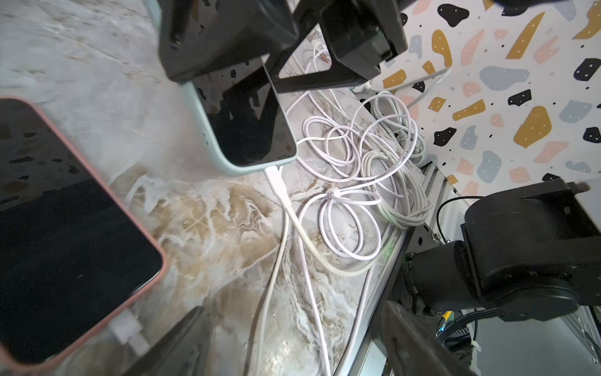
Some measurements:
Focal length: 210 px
**distance left right from fingers to the pink-cased phone @ (53, 362)?**
119 mm left or so.

**Gripper vs the pink-cased phone @ (53, 362) in the camera picture: move up or move down to point straight at it?**
Looks like down.

**Estimate the distance from the camera to the pink-cased phone @ (53, 362).**
102 mm.

